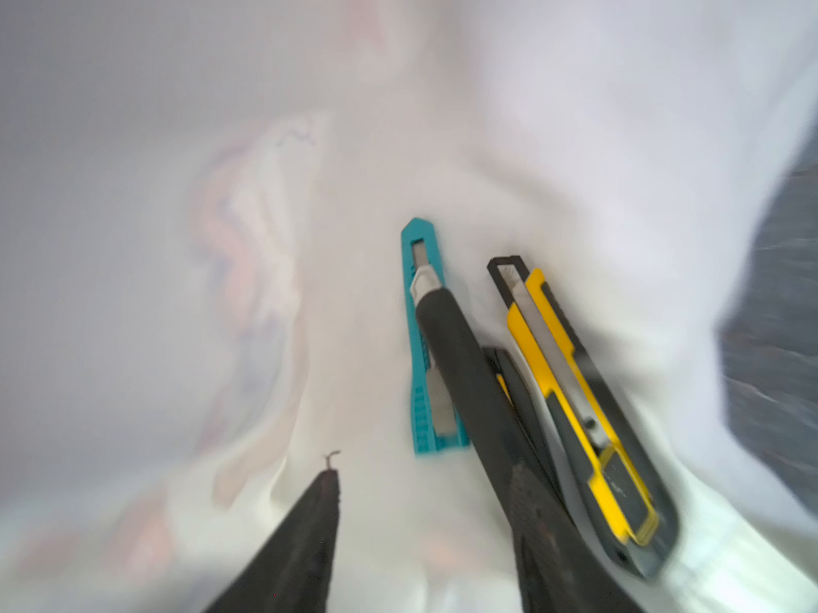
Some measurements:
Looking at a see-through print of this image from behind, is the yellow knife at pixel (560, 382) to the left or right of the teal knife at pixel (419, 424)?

Left.

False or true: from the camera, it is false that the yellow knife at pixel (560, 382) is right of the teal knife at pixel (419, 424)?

False.

